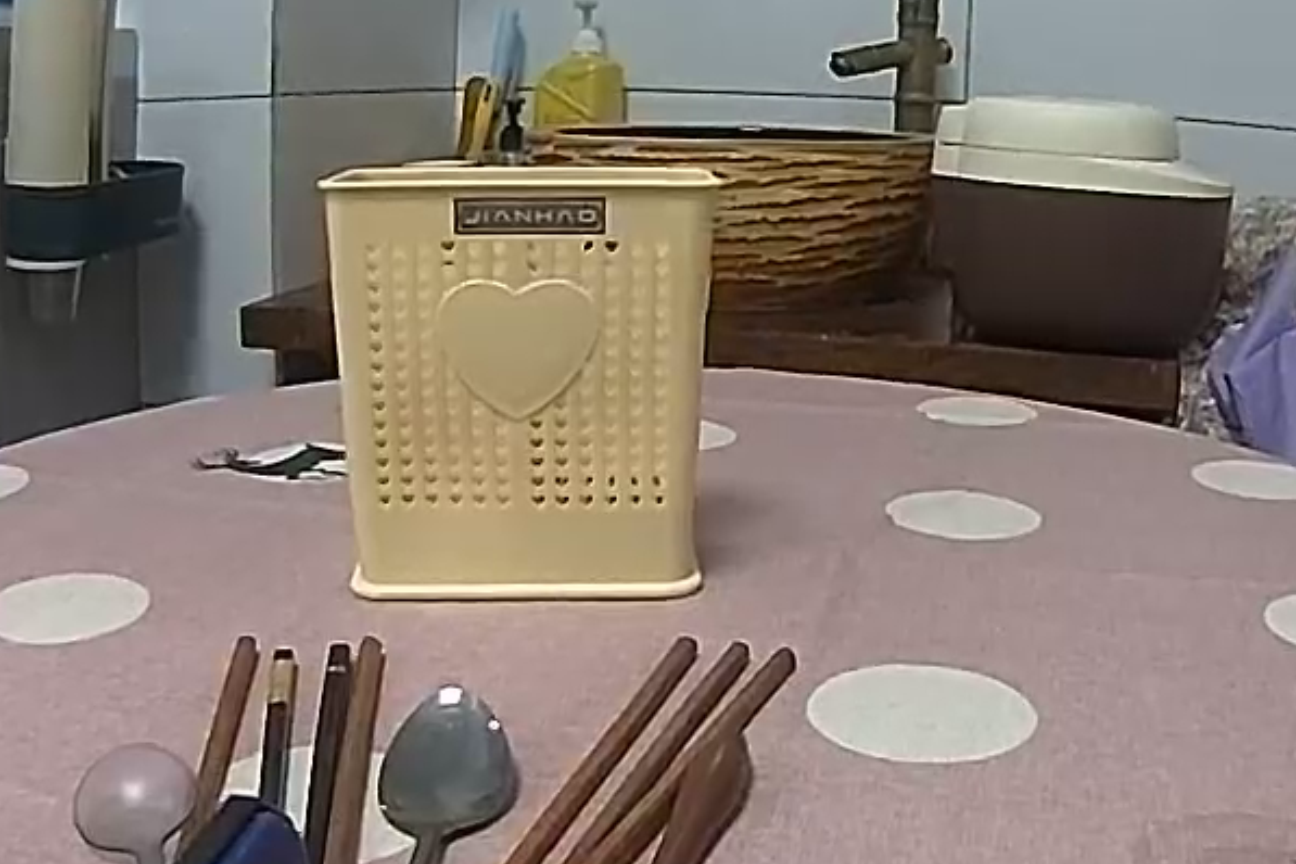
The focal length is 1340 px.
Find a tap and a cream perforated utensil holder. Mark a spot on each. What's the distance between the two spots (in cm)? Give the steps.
Tap: pixel (919, 55), depth ≈ 132.6 cm
Cream perforated utensil holder: pixel (519, 320), depth ≈ 45.6 cm
Difference across the image ≈ 38.8 cm
Depth difference = 132.6 − 45.6 = 87.0 cm
Straight-line distance = √(difference across the image² + depth difference²) = √(38.8² + 87.0²) = 95.3 cm
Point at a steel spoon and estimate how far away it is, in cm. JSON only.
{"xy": [448, 769], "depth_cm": 33.2}
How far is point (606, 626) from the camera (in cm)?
46.6
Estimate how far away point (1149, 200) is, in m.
0.93
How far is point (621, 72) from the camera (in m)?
1.43
